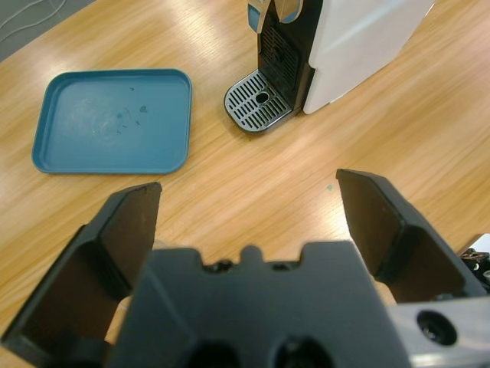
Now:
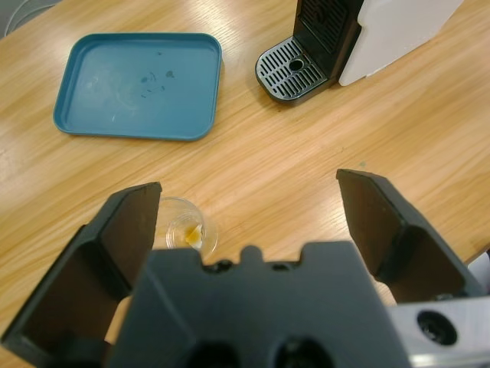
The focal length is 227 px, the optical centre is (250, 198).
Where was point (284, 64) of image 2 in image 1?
[251, 97]
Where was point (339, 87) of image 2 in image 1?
[304, 114]
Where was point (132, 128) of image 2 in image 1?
[109, 164]
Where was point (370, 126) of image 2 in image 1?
[335, 150]
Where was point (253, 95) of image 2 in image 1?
[224, 126]
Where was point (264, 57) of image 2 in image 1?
[232, 91]
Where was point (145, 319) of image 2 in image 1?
on the gripper
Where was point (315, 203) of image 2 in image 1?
[287, 227]
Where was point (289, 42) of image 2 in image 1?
[255, 75]
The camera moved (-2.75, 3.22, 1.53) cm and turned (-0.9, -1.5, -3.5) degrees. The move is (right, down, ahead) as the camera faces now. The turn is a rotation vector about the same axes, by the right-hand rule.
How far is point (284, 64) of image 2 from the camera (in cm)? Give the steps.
In image 1: (251, 97)
Lens distortion: small
With the camera's turn undone = (251, 97) rotated by (0.9, 1.5, 3.5) degrees = (263, 93)
Shift in y = 93 - 64 = 29 px
Pixels from centre = 93 - 198 = -105 px
Depth = (focal length * move down - pixels from centre * move ahead) / shift = (227 * 3.22 - (-105) * 1.53) / 29 = (730.94 - (-160.65)) / 29 = 891.59 / 29 = 30.7 cm
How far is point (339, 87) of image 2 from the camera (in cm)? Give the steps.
In image 1: (304, 114)
Lens distortion: small
With the camera's turn undone = (304, 114) rotated by (0.9, 1.5, 3.5) degrees = (316, 113)
Shift in y = 113 - 87 = 26 px
Pixels from centre = 113 - 198 = -85 px
Depth = (focal length * move down - pixels from centre * move ahead) / shift = (227 * 3.22 - (-85) * 1.53) / 26 = (730.94 - (-130.05)) / 26 = 860.99 / 26 = 33.1 cm
